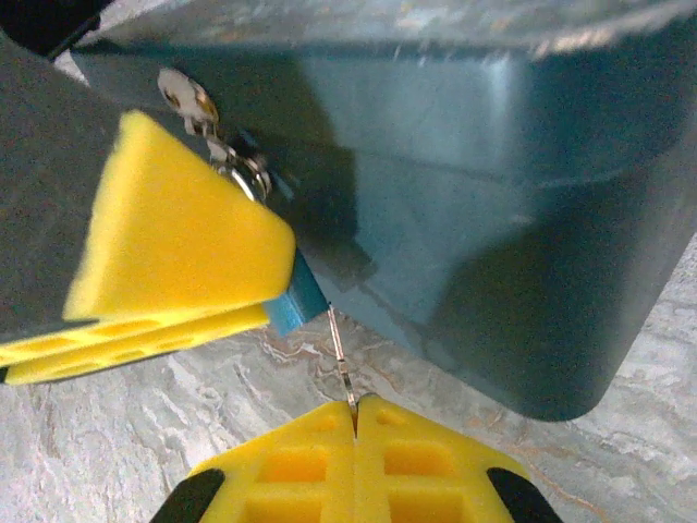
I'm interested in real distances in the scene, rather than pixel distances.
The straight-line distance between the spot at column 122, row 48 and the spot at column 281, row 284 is 3 in.
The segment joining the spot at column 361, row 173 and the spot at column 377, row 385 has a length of 4 in.
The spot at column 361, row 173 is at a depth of 3 in.
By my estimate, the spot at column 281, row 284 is 3 in from the camera.
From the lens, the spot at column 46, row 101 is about 2 in away.
